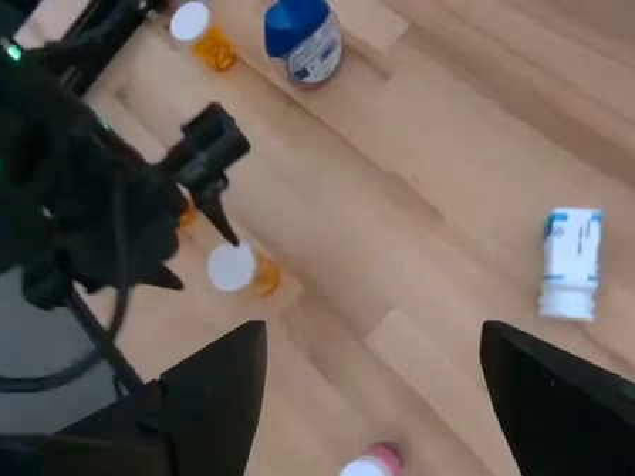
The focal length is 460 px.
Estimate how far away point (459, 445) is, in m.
0.385
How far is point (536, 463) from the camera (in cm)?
8.4
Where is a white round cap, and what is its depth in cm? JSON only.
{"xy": [230, 263], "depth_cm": 40.8}
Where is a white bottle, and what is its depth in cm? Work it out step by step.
Position in the image: (574, 222)
Endpoints: (566, 319), (575, 210)
Span in pixels = sqrt((575 - 566)^2 + (319 - 210)^2) = 109 px
Physical span: about 8.1 cm
Depth = focal length * physical span / span in pixels = 460 * 8.1 / 109 = 34.2 cm
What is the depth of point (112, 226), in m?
0.250
